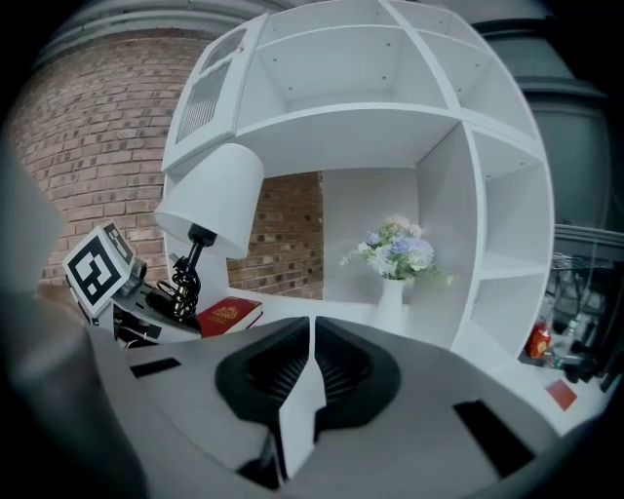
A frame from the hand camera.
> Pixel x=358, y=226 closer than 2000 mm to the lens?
Yes
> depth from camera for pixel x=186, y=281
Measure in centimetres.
16.9 cm
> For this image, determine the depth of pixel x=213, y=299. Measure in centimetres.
47.6 cm
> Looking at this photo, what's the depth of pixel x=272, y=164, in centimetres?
36.5 cm
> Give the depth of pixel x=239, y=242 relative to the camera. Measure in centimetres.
18.5 cm
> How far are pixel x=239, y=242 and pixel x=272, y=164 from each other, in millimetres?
285 mm
